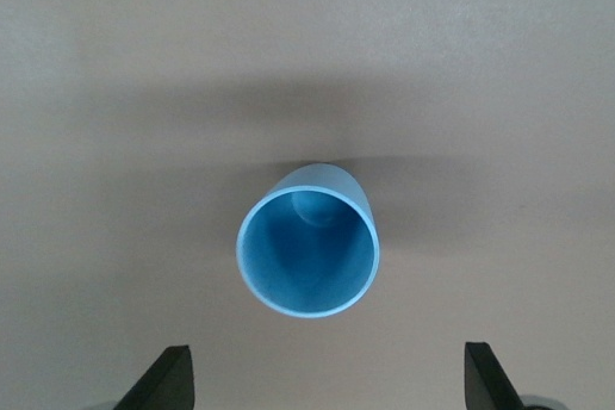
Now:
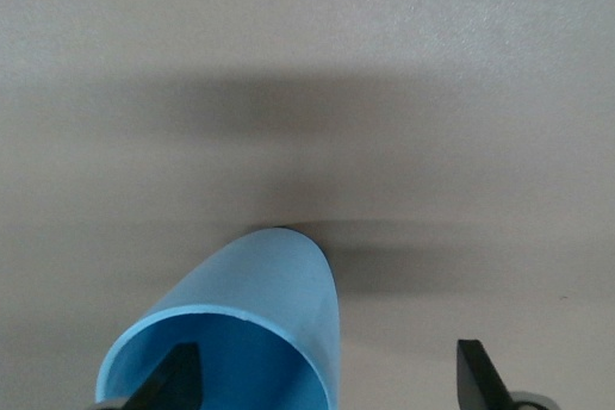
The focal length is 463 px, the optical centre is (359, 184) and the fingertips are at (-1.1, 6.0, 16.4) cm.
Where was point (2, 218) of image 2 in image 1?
[125, 167]
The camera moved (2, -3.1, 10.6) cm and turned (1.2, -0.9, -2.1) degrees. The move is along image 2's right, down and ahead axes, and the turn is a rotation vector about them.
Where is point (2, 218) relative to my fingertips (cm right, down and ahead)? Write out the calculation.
Same point in image 1: (125, 167)
Lens distortion: small
Corrected for the turn = (125, 167) rotated by (-1.2, 0.9, 2.1) degrees = (135, 168)
Parallax in x = 135 − 2 = 133 px
Pixels from centre = 135 − 359 = -224 px
Depth = (focal length × move right − pixels from centre × move ahead) ÷ parallax = (463 × 2 − (-224) × 10.6) ÷ 133 = (926 − (-2374.4)) ÷ 133 = 3300.4 ÷ 133 = 24.8 cm
Right of the camera ≈ -19.4 cm
Down from the camera ≈ 1.9 cm
From the fingertips = (right, down, depth) − fingertips = (-19.4, 1.9, 24.8) − (-1.1, 6.0, 16.4) = (-18.3, -4.1, 8.4) cm
Would closing now pinch that exact spot? no
